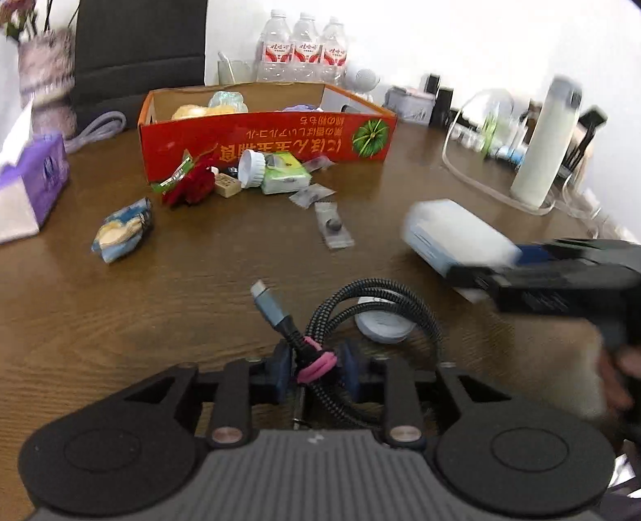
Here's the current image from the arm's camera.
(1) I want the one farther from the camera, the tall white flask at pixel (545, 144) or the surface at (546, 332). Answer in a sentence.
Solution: The tall white flask at pixel (545, 144), it's more distant.
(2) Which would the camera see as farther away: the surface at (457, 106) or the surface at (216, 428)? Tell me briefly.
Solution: the surface at (457, 106)
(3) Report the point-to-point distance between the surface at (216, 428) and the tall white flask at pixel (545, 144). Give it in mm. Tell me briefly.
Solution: About 521 millimetres, straight-line.
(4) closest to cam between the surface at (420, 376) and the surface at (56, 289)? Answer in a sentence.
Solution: The surface at (420, 376) is nearer.
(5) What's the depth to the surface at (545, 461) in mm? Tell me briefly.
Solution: Approximately 39 millimetres.
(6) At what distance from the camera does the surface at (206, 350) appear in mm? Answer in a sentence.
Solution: Its depth is about 165 millimetres.
